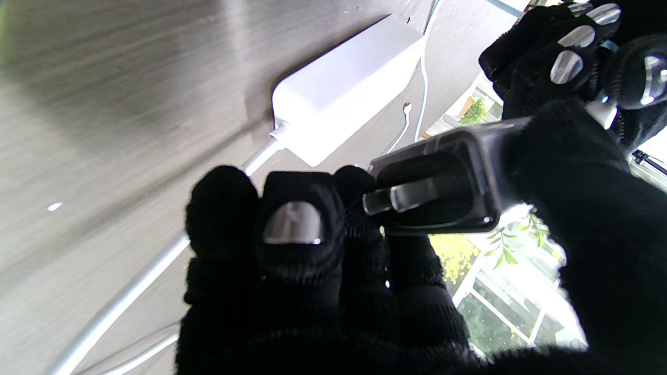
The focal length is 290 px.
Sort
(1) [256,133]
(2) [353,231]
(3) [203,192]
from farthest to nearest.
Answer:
(1) [256,133]
(2) [353,231]
(3) [203,192]

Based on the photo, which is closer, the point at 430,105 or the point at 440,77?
the point at 440,77

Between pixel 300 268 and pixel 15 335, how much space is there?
0.163m

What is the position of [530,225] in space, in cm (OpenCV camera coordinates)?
(54.5, 11.6, 81.5)

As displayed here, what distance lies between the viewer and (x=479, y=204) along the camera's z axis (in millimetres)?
80

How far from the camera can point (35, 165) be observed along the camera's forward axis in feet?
0.288

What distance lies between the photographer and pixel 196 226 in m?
0.070

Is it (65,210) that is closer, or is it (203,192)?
(203,192)

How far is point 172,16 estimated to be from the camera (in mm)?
92

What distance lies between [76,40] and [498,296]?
0.808m

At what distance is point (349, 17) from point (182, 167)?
12.8 cm

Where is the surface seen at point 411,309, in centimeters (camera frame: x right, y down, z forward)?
(2.4, 4.3, 9.8)

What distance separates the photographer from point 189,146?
136 millimetres

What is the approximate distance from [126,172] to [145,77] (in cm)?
4.3

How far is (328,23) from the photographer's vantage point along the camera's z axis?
0.157 m

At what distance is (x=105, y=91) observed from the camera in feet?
0.296

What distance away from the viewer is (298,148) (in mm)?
167

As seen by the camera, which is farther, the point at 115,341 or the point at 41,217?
the point at 115,341

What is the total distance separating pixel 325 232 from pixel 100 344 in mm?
227

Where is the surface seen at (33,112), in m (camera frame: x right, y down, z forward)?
(-0.087, -0.020, 0.079)

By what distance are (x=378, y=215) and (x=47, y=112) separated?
0.345ft

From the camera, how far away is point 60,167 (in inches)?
3.72

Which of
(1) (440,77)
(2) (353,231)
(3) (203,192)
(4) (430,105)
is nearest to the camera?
(3) (203,192)
